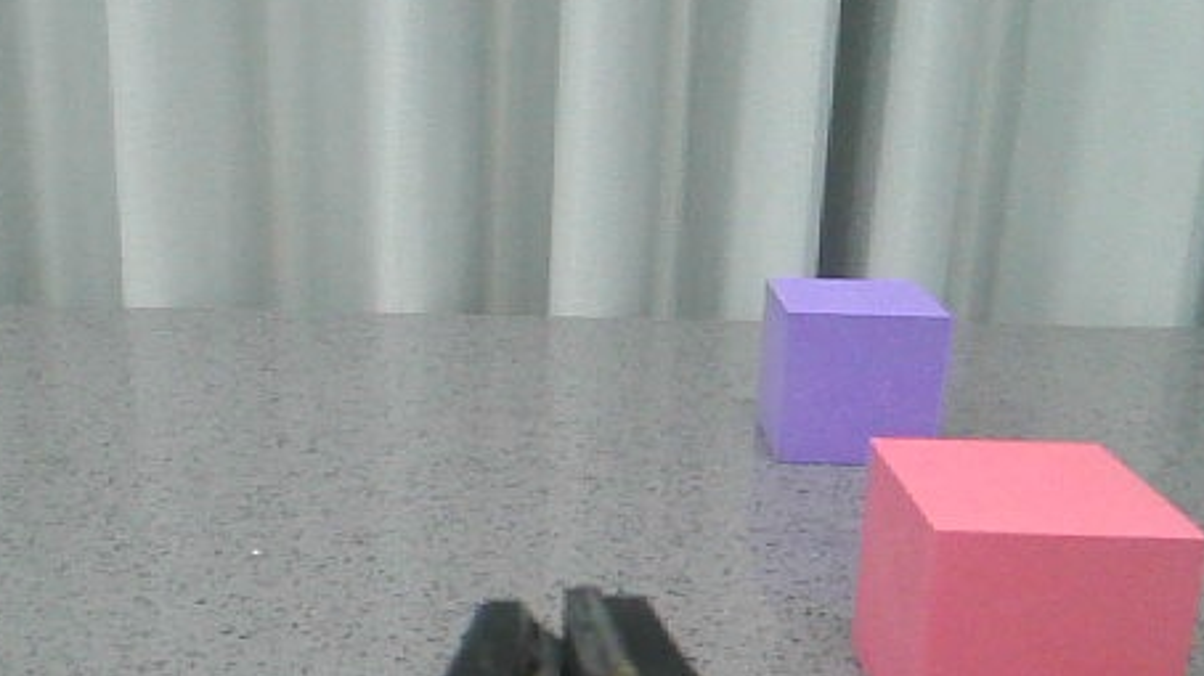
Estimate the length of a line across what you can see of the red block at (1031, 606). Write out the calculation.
Physical size ≈ 7.8 cm
Endpoints: (861, 601), (1195, 612)
Apparent size = √((1195 - 861)² + (612 - 601)²) = 334 px
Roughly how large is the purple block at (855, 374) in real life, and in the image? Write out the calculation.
Physical size ≈ 7.3 cm
Endpoints: (855, 279), (855, 462)
Apparent size = 462 - 279 = 183 px
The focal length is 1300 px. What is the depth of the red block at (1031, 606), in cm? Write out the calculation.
Distance = focal length · physical size / apparent size = 1300 · 7.8 / 334 = 30.4 cm
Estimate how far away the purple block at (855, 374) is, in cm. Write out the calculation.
Distance = focal length · physical size / apparent size = 1300 · 7.3 / 183 = 51.9 cm
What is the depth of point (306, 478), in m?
0.464
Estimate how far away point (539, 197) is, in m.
0.711
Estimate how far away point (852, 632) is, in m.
0.354
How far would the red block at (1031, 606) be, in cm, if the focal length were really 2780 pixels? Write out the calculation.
Distance = focal length · physical size / apparent size = 2780 · 7.8 / 334 = 64.9 cm
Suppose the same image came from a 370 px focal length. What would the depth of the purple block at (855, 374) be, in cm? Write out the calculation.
Distance = focal length · physical size / apparent size = 370 · 7.3 / 183 = 14.8 cm
